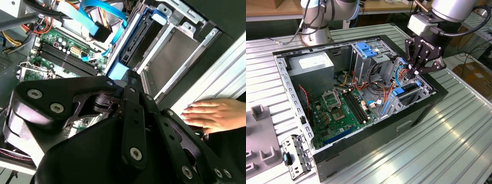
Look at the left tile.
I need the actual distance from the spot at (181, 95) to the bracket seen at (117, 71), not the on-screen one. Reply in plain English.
They're about 91 mm apart.
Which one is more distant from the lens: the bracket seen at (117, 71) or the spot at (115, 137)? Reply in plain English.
That would be the bracket seen at (117, 71).
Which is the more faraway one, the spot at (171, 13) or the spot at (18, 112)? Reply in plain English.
Probably the spot at (171, 13).
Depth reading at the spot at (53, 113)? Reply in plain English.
The camera is 67 mm from the spot at (53, 113).
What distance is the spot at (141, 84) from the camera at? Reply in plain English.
It's about 146 mm away.
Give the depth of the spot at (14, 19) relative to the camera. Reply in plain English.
Somewhere near 218 mm.
